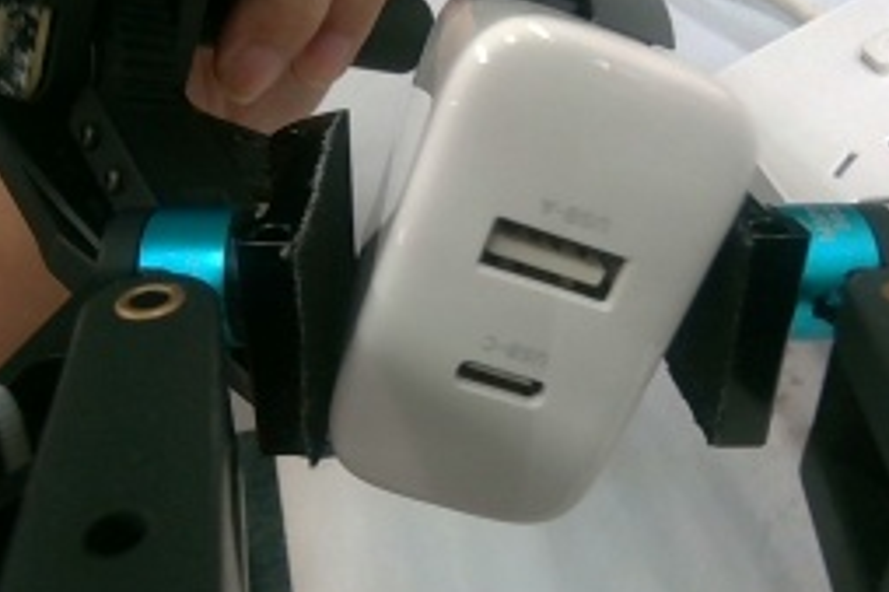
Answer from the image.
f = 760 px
| true length of the charger | 6 centimetres |
| the charger distance from lens | 8 centimetres |
| the charger est. width | 3 centimetres |
